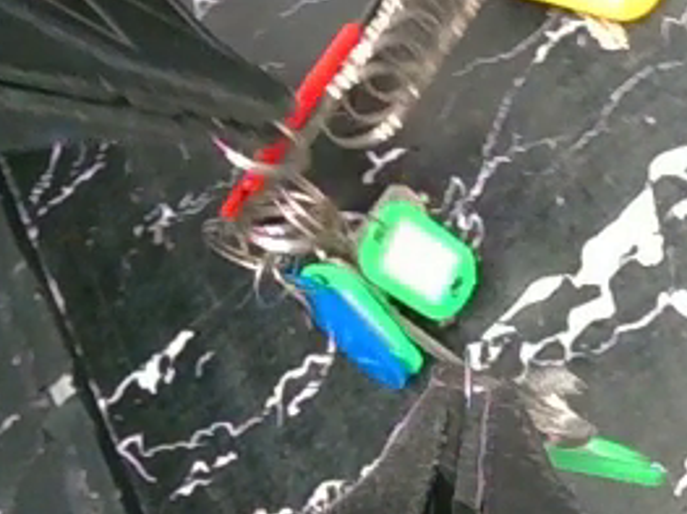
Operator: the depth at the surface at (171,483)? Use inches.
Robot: approx. 15in
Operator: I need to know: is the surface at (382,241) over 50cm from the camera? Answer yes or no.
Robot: no
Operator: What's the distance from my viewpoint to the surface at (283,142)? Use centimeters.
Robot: approx. 28cm
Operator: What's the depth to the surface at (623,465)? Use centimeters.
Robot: approx. 29cm
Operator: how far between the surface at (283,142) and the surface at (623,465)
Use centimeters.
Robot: approx. 12cm
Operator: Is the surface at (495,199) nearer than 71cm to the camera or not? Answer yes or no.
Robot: yes
